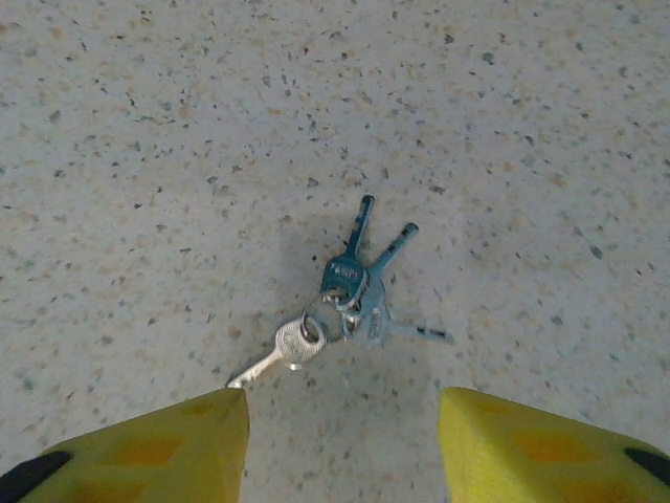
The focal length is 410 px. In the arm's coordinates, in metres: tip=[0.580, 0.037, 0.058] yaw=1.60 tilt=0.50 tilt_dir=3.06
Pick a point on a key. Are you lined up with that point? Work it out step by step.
Key: at (298, 337)
Going straight down, the gripper lands at: (335, 367)
Offset right in the image ≈ -0.011 m
Offset up in the image ≈ 0.010 m
Image right, in the arm's axes = (cos(yaw), sin(yaw)) = (cos(1.60), sin(1.60)) = (-0.029, 1.000)
Image up, in the arm's axes = (-sin(yaw), cos(yaw)) = (-1.000, -0.029)
Move = offset right × image right + offset up × image up = -0.011 × (-0.029, 1.000) + 0.010 × (-1.000, -0.029) = (-0.010, -0.011) m
Goal = tip + move = (0.580, 0.037) + (-0.010, -0.011) = (0.570, 0.026) m
Distance to move = √((-0.010)² + (-0.011)²) = 0.015 m
Lined up (within 0.02 m)? 0.015 < 0.02, so yes
